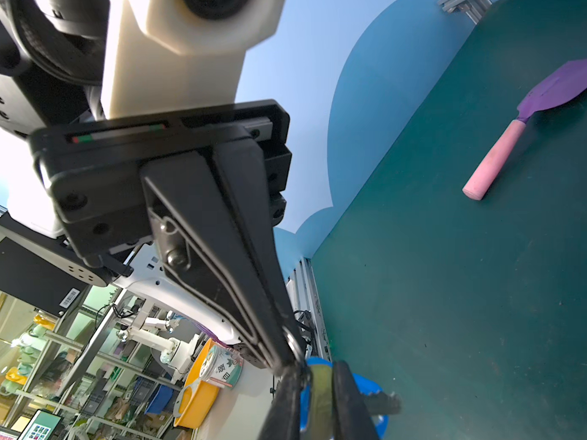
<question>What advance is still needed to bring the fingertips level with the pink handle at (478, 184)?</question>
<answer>27.7 centimetres</answer>
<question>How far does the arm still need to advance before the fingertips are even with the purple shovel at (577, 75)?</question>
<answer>30.3 centimetres</answer>
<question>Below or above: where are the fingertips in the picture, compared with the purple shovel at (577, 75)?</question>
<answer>below</answer>
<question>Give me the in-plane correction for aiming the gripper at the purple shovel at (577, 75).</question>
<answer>right: 31.7 centimetres / up: 7.2 centimetres</answer>
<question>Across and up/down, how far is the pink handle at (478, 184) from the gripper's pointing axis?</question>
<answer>right: 21.6 centimetres / down: 4.6 centimetres</answer>
